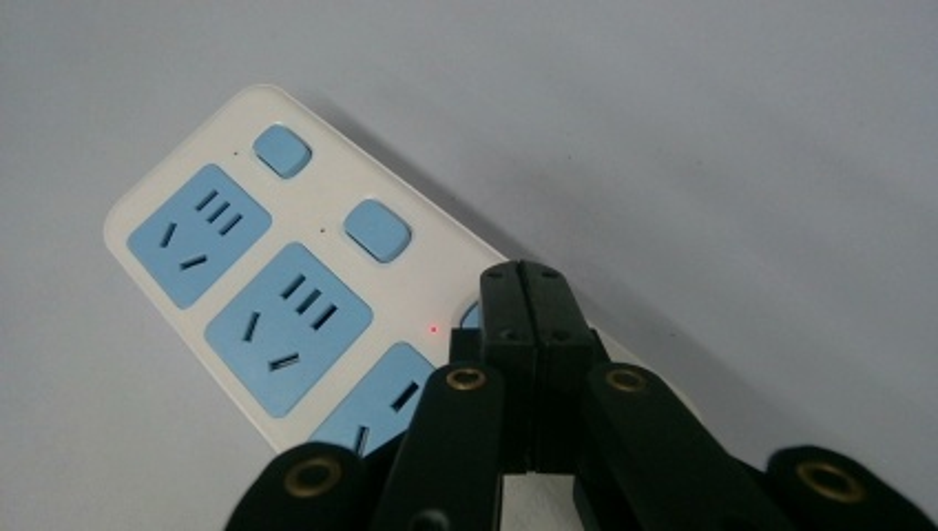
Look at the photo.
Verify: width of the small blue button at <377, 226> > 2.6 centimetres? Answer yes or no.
No
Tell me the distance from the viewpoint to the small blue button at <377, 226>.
12.2 centimetres
